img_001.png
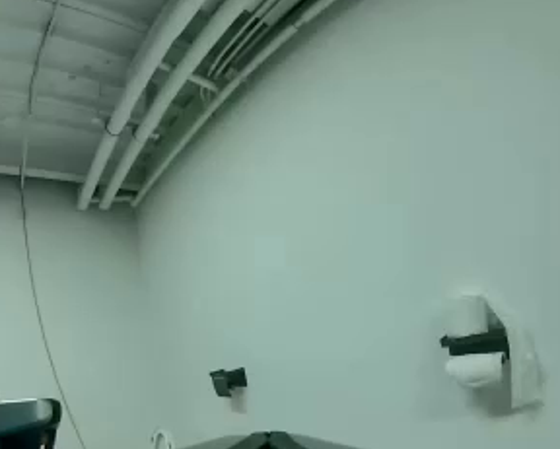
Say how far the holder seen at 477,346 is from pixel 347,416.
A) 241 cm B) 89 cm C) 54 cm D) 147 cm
C

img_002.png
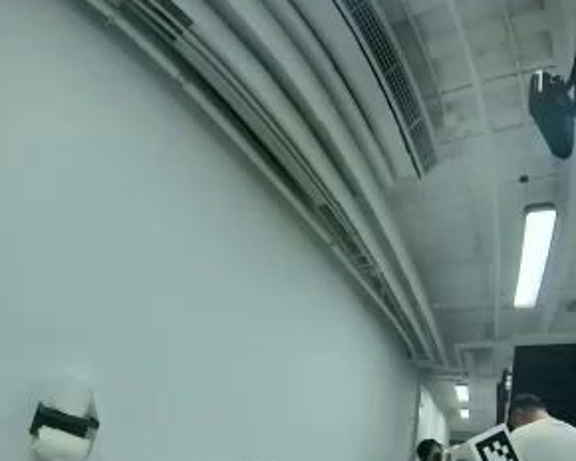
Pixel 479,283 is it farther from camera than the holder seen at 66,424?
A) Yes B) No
A

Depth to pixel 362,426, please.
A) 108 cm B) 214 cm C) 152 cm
B

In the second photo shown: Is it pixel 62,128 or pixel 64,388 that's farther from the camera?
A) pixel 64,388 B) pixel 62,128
B

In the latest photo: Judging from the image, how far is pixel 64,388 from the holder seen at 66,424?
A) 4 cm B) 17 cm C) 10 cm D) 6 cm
C

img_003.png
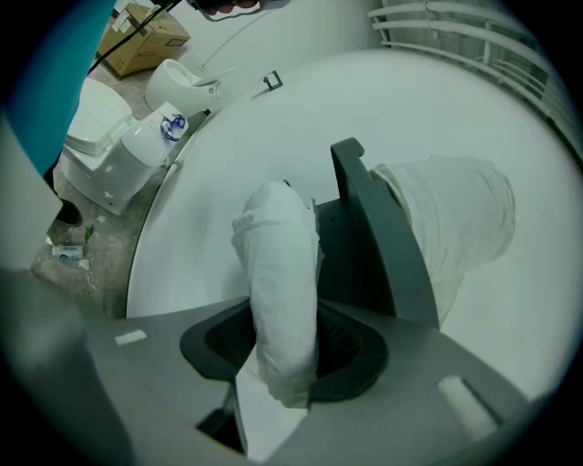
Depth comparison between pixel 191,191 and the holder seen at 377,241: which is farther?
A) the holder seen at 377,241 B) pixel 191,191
B

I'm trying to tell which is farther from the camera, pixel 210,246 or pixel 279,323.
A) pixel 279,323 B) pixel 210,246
B

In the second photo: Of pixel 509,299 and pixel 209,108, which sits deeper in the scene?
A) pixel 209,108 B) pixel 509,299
B

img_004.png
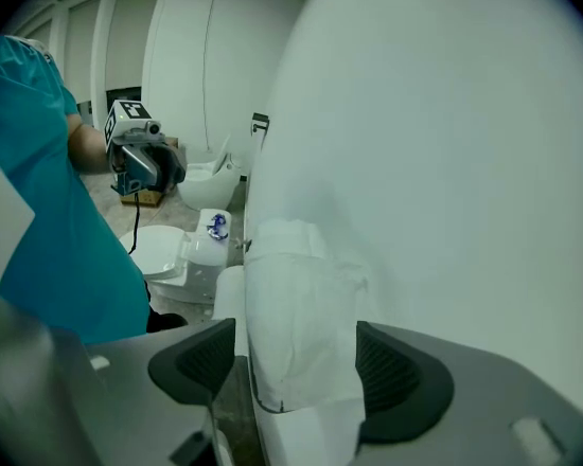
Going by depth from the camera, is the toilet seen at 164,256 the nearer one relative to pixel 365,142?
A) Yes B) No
B

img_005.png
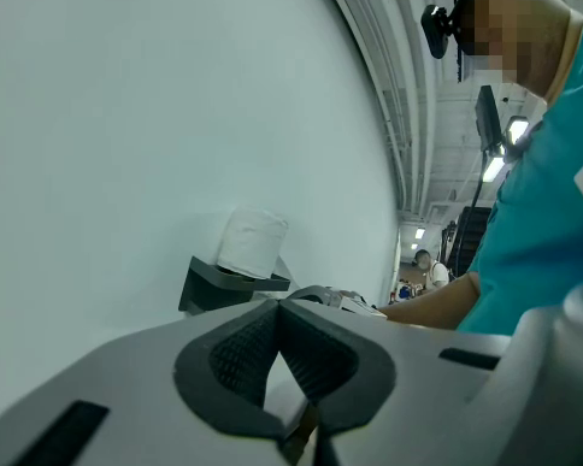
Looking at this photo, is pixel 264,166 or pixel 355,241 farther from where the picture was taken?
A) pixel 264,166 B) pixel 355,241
B

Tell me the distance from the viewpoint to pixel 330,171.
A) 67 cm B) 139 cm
A

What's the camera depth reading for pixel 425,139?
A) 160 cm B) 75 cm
A

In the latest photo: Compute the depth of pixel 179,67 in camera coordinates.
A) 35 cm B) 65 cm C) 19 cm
C

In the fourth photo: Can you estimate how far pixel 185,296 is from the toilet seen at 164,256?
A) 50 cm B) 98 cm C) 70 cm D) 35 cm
D

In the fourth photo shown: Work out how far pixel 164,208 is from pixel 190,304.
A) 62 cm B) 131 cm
B

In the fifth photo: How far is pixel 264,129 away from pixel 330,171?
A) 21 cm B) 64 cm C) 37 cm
C

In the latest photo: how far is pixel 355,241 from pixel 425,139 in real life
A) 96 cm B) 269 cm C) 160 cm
C

